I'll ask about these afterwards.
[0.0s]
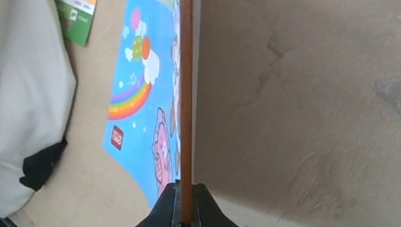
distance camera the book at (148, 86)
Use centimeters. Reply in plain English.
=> Close to 30.3 cm.
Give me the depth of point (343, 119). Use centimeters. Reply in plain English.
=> Estimated at 22.9 cm.
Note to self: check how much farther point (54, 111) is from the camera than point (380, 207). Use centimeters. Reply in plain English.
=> 15.3 cm more distance.
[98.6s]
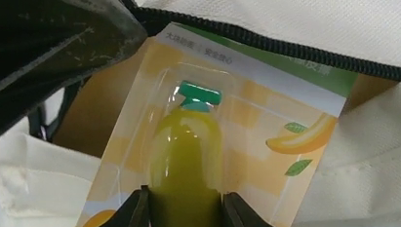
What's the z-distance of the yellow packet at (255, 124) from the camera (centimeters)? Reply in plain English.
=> About 15.6 cm from the camera.
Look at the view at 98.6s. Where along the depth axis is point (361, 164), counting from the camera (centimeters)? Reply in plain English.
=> Approximately 15.7 cm.
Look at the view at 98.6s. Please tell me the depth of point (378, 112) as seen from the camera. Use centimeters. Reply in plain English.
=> Roughly 15.0 cm.
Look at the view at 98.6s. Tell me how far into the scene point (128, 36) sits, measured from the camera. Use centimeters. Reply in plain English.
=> Somewhere near 11.8 cm.
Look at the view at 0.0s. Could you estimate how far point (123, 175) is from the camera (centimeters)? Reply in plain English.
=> Looks like 34.9 cm.
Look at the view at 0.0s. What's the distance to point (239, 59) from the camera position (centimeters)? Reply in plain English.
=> Its depth is about 26.5 cm.
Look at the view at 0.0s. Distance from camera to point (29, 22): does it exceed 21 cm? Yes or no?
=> Yes.
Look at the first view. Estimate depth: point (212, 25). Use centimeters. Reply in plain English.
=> Looks like 27.5 cm.
